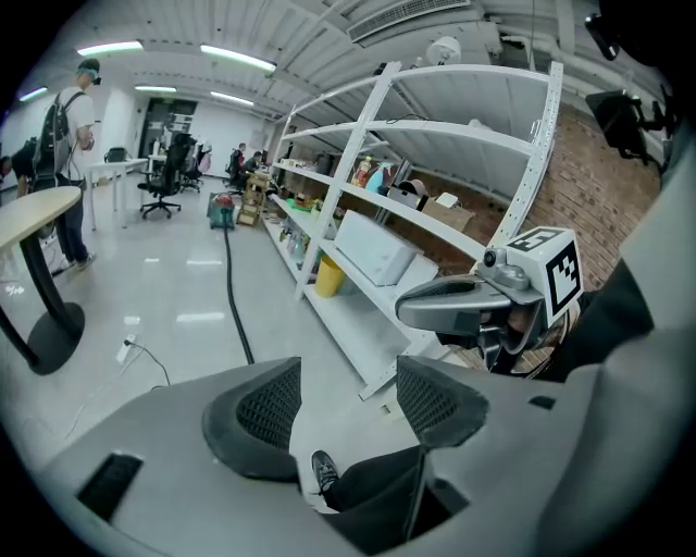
Say which is more distant from the camera: point (373,211) or point (497,219). Answer: point (373,211)
Please report the distance between the lens and point (358,300). Use m. Round it. Answer: 1.6
Find the real distance, not the image one, between point (358,300) and point (257,267). Use m. Round it. Answer: 1.1
Depth reading at point (257,267)? Use m. Round it. Answer: 1.6
